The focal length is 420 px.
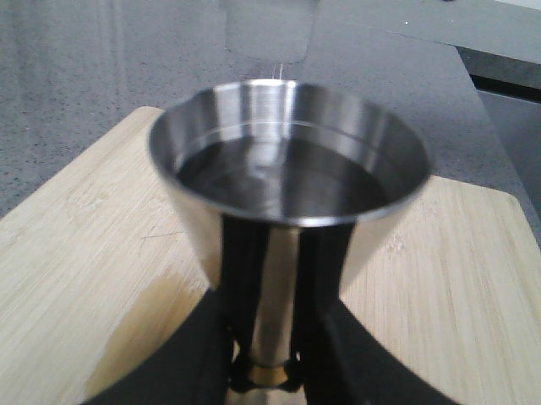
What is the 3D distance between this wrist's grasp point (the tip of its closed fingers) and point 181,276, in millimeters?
83

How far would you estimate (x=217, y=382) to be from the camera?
91 millimetres

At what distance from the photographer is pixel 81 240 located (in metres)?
0.20

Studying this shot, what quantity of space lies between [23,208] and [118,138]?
0.08 metres

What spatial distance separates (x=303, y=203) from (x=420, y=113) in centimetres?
38.1

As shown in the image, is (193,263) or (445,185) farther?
(445,185)

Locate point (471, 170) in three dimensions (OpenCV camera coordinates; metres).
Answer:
(0.167, -0.013, 0.349)

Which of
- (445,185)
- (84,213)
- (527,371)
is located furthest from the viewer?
(445,185)

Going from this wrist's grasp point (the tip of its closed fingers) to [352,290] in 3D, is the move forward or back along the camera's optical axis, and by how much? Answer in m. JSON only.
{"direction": "forward", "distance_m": 0.081}

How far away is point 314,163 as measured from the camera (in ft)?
0.29

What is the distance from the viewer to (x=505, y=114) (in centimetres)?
73.8

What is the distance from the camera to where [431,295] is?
0.662ft

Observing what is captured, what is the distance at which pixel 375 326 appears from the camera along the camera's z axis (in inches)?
7.16

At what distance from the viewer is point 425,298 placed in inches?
7.87

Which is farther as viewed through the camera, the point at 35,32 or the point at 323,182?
the point at 35,32

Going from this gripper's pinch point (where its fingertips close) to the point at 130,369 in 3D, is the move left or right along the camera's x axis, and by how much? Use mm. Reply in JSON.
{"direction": "left", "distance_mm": 23}

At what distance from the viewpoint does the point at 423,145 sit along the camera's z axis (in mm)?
68

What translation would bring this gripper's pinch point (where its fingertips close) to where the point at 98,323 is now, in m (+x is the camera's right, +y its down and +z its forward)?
(-0.067, 0.021, 0.047)

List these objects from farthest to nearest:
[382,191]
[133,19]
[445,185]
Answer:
1. [133,19]
2. [445,185]
3. [382,191]

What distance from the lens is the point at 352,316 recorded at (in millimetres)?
92

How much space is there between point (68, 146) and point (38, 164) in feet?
0.09

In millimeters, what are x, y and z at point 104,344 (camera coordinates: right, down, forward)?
(-62, 59, 157)

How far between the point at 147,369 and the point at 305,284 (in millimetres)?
32

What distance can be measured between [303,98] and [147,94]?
12.44 inches

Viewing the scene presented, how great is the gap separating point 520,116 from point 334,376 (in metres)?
0.79

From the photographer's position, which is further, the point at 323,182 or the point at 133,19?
the point at 133,19

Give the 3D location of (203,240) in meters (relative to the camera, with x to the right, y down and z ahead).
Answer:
(-0.010, 0.008, 0.061)
